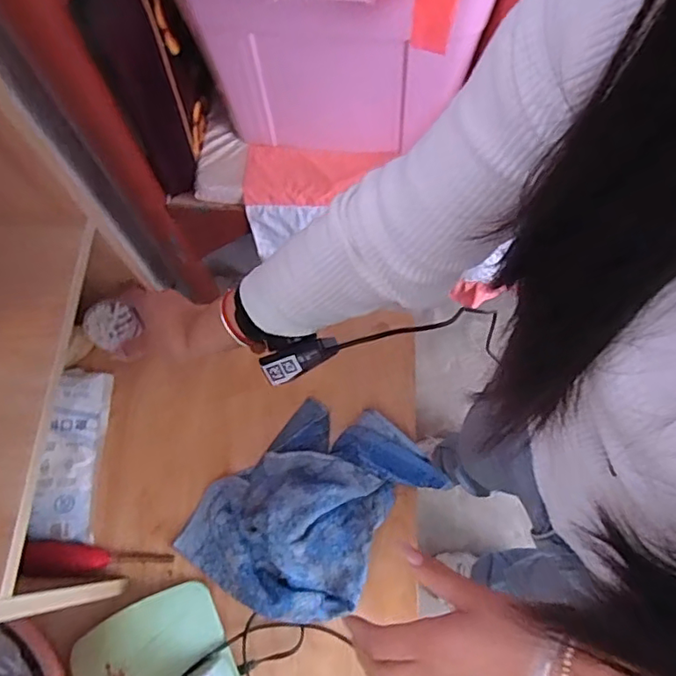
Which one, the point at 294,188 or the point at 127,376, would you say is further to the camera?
the point at 294,188

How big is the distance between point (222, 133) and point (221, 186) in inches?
4.68

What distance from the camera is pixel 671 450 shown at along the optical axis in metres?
0.247

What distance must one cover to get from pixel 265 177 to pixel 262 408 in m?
0.512

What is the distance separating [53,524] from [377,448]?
0.364 metres

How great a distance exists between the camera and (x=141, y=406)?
0.677m

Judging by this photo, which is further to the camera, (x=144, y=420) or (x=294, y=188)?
(x=294, y=188)

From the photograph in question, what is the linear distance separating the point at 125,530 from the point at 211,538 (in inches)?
3.88

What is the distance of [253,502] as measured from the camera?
612mm

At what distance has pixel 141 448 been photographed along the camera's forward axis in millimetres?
659

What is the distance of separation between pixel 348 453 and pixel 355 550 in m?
0.100

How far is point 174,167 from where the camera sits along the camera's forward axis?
996 mm

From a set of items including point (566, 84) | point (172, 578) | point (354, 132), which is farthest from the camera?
point (354, 132)

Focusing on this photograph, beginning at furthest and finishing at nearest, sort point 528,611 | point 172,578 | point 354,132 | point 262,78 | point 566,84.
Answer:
point 354,132, point 262,78, point 172,578, point 528,611, point 566,84

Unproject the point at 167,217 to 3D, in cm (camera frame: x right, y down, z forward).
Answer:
(-33.3, -23.6, 108.2)

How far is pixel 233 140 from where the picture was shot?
105.9 cm

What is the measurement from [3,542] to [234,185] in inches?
29.81

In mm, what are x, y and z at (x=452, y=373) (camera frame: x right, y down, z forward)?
(285, 88, 1387)

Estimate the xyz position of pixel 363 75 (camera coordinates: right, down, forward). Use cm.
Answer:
(3.9, -40.9, 85.5)

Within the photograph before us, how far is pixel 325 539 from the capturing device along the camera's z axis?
586mm

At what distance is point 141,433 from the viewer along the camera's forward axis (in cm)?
66.6

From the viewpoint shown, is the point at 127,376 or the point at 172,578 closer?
the point at 172,578

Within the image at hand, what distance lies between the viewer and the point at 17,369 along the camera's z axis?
1.450ft
